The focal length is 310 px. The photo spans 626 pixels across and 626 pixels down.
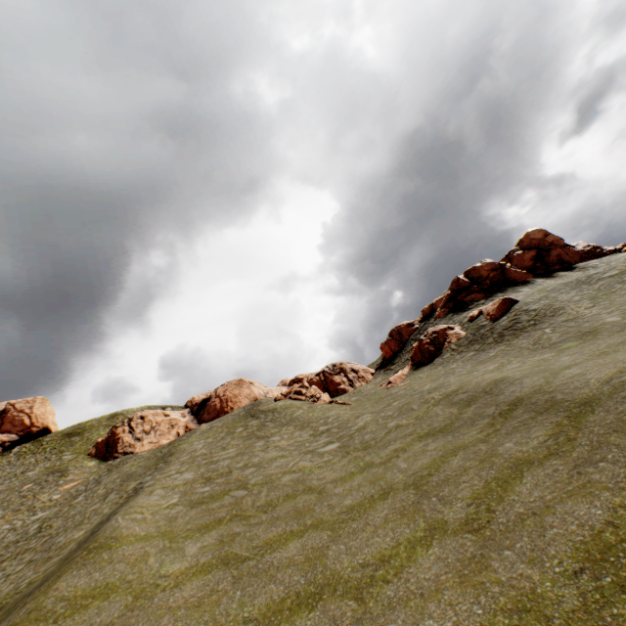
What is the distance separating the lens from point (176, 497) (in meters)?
17.2

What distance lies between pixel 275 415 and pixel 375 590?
2506 cm

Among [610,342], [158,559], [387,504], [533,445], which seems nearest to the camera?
[533,445]

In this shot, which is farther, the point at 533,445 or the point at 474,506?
the point at 533,445

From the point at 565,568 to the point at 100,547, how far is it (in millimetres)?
15587

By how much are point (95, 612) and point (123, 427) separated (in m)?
42.8

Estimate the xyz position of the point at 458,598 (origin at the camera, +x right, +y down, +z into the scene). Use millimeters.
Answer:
(2705, 5309, 5828)

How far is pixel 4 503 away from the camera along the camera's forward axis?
103 ft

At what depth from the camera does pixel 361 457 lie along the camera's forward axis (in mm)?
15648

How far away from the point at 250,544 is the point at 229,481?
7741 millimetres

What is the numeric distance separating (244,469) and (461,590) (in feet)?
50.7

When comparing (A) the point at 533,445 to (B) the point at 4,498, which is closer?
(A) the point at 533,445

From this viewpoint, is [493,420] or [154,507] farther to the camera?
[154,507]

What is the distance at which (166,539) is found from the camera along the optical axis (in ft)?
41.4

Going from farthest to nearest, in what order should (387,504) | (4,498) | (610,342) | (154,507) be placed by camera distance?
(4,498)
(154,507)
(610,342)
(387,504)

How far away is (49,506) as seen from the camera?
97.3 ft

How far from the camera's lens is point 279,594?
7848 mm

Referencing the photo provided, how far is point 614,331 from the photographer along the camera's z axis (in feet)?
51.0

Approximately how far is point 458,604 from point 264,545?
22.2 ft

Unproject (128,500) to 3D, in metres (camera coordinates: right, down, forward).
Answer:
(-12.07, 12.26, 20.48)

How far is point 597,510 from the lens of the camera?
6.09 metres

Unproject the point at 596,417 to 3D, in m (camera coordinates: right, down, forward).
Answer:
(7.72, 2.84, 8.53)

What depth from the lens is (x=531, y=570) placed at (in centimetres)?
568
